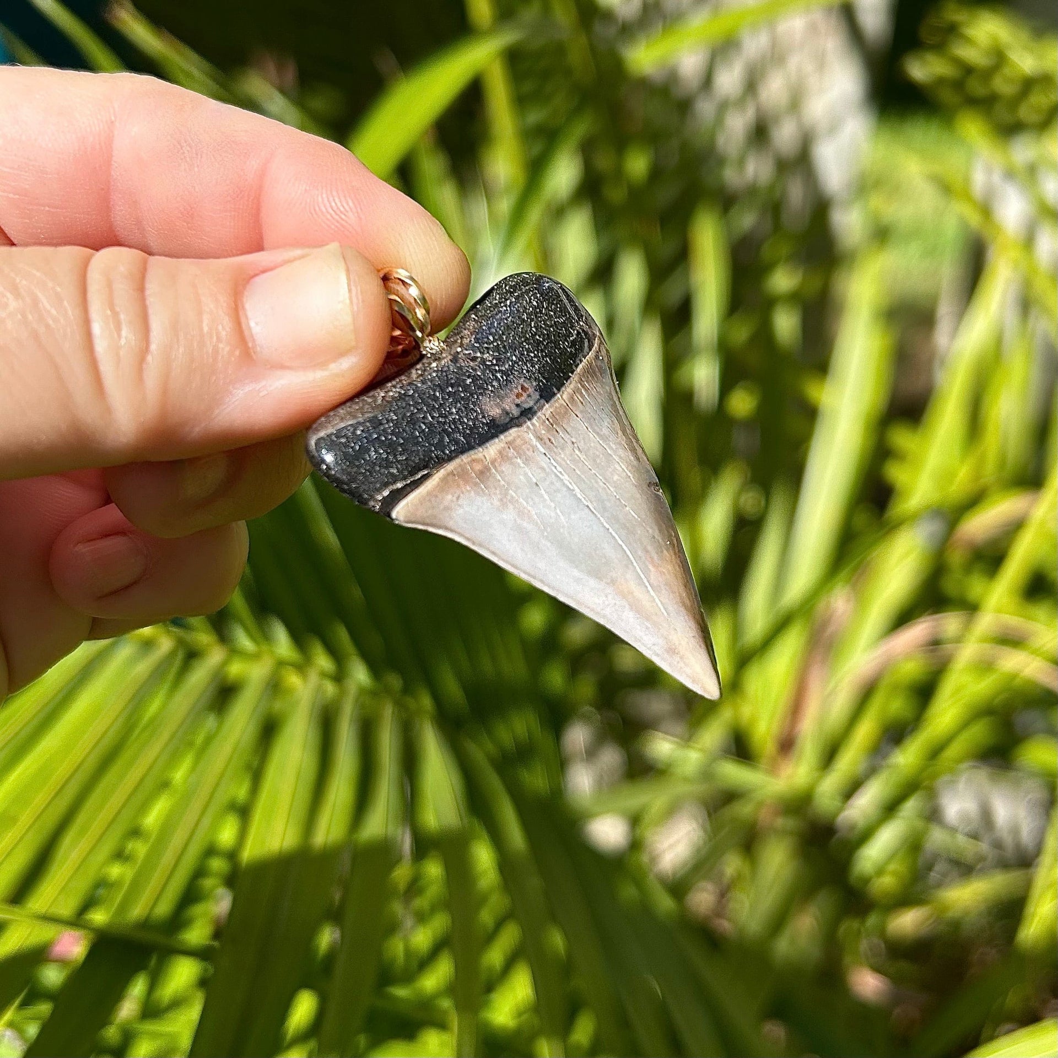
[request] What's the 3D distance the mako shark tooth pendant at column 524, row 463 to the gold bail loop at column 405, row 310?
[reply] ~1.1 in
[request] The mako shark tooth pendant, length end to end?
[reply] ~1.8 in
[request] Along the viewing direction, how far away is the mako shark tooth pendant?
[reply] ~5.2 in
